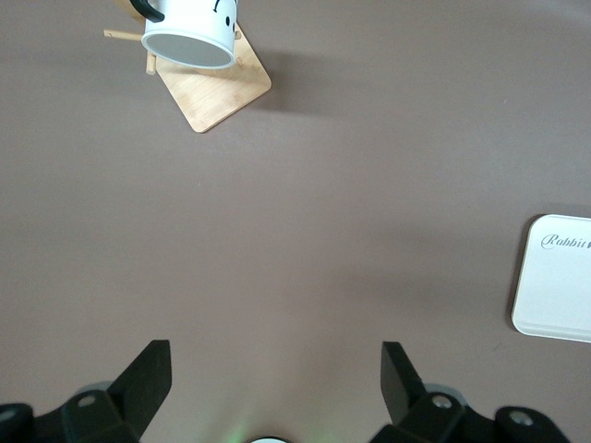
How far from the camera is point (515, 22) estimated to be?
1.907 feet

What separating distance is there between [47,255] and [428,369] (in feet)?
2.517

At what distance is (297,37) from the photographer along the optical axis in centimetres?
60.6

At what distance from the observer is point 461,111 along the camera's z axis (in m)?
0.606

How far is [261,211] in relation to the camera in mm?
653

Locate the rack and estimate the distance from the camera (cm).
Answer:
(217, 89), 61.9 cm

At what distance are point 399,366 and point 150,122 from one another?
644 millimetres

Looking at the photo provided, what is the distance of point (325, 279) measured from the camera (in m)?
0.663

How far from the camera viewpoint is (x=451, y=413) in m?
0.099

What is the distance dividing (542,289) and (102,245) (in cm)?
81.7

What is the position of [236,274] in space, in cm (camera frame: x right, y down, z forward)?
(-11.6, 9.2, 67.3)

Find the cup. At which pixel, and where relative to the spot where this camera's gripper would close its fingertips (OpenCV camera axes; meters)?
(189, 29), offset (-0.088, -0.241, 0.158)

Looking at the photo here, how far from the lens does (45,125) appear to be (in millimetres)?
657

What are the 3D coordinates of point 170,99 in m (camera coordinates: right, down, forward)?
(-0.228, -0.225, 0.635)

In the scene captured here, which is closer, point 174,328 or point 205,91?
point 205,91

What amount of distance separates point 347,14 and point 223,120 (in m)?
0.276

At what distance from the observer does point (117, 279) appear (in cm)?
69.1

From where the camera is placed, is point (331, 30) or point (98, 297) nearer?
point (331, 30)

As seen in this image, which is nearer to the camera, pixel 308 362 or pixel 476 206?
pixel 476 206
